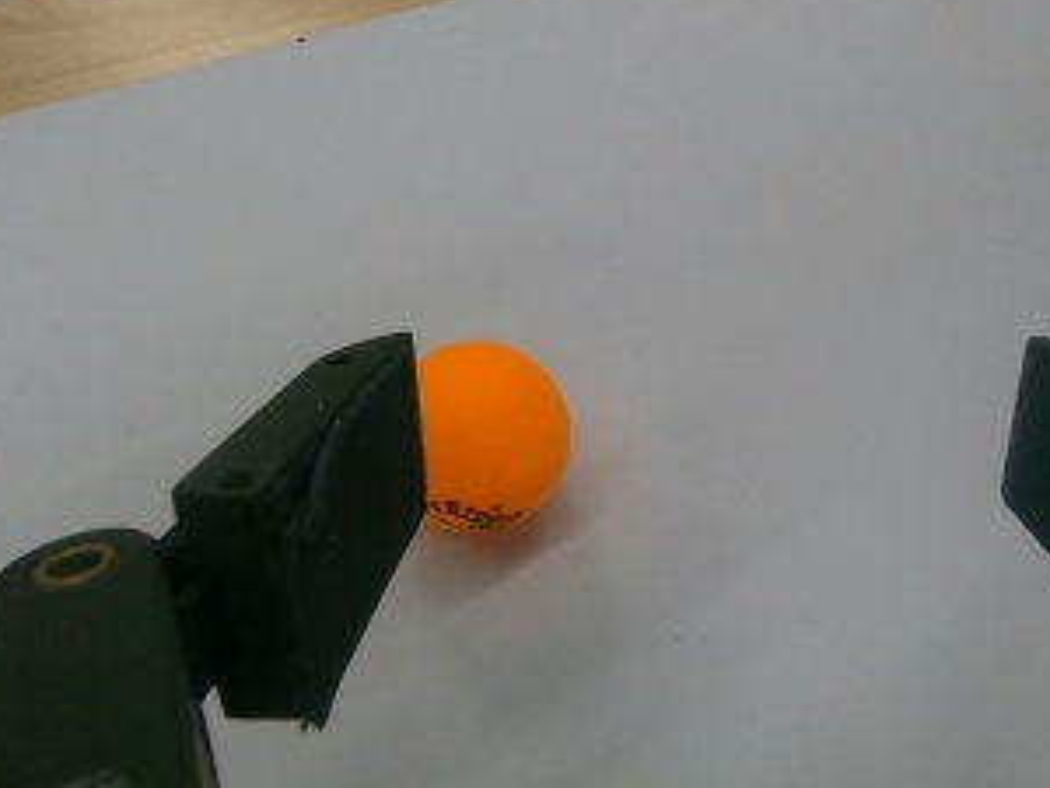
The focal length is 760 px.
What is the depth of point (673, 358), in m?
0.21
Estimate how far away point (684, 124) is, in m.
0.27
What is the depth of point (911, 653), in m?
0.17
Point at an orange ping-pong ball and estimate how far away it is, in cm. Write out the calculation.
Position in the image: (491, 432)
Edges: (489, 342), (505, 523)
Apparent size = √((505 − 489)² + (523 − 342)²) = 182 px
Actual size ≈ 3.8 cm
Distance from the camera = focal length × actual size / apparent size = 760 × 3.8 / 182 = 15.9 cm
